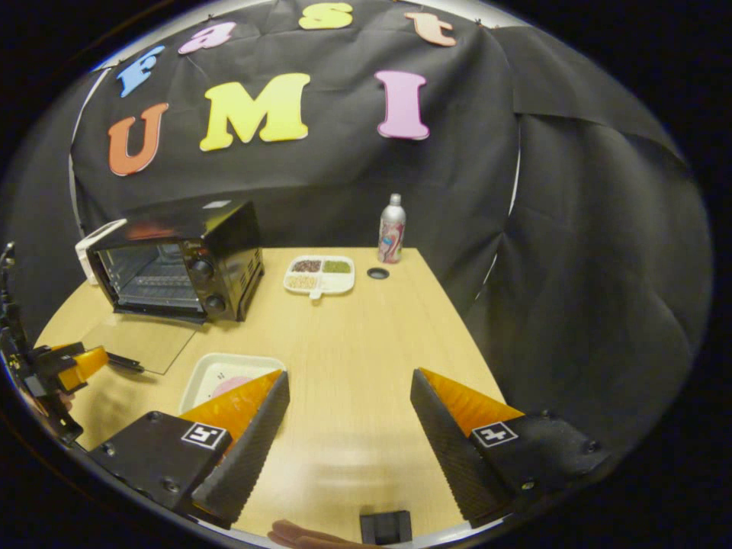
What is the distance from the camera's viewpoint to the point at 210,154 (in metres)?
0.577

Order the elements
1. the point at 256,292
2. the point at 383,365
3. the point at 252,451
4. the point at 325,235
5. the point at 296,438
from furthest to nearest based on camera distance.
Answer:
the point at 325,235
the point at 256,292
the point at 383,365
the point at 296,438
the point at 252,451

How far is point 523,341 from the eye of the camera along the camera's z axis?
0.751 meters

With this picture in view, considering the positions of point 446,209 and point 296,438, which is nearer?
point 296,438

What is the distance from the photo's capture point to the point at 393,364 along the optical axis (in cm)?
35.3

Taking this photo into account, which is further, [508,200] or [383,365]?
[508,200]

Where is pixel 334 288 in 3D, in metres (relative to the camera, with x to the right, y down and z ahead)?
(-0.067, 0.034, 0.519)

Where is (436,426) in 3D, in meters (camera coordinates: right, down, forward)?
(0.035, 0.081, 0.092)

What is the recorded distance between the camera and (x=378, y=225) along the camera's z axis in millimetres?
818

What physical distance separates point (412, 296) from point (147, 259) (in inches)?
27.19

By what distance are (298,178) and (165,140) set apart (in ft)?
1.736

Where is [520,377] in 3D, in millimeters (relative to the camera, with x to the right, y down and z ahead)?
(600, 436, 724)

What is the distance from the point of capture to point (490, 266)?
1.002 m

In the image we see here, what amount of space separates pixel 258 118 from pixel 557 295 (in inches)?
44.51

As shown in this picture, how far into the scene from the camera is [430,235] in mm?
873

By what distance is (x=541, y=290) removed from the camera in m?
0.692

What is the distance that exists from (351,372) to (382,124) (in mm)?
763

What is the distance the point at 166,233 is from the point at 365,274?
449mm

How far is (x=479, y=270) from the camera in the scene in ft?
3.276

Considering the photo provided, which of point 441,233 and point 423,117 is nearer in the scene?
point 423,117

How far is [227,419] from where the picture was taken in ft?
0.248

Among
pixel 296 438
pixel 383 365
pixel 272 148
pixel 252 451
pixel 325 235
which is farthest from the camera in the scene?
pixel 325 235

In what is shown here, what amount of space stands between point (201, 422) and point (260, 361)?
0.933 feet
